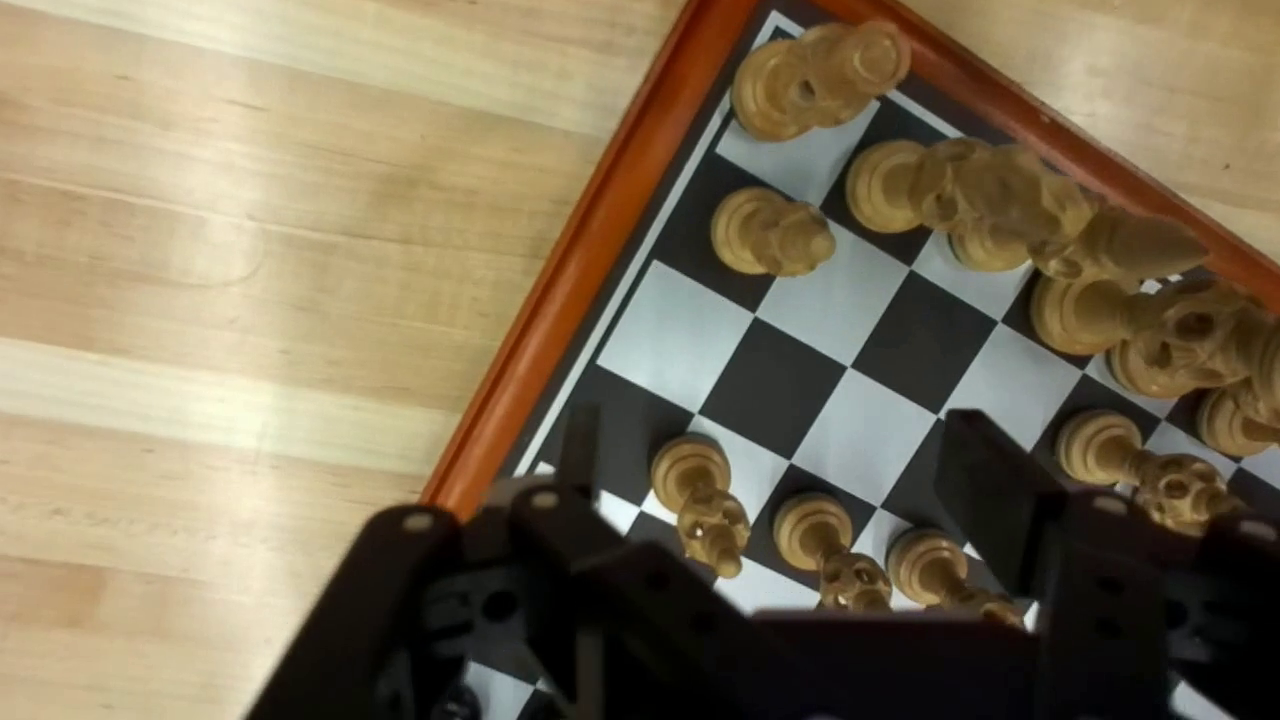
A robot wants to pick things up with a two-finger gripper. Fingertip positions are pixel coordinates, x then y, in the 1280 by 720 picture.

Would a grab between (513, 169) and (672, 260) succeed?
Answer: No

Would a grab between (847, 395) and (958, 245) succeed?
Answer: No

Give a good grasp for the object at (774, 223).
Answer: [[756, 304], [788, 160]]

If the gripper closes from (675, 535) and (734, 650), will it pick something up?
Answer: No

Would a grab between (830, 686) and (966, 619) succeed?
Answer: No

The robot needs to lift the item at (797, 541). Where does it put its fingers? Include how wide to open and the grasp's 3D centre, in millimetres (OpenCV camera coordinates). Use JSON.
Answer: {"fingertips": [[756, 584], [894, 504]], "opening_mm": 54, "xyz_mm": [61, 62, 247]}

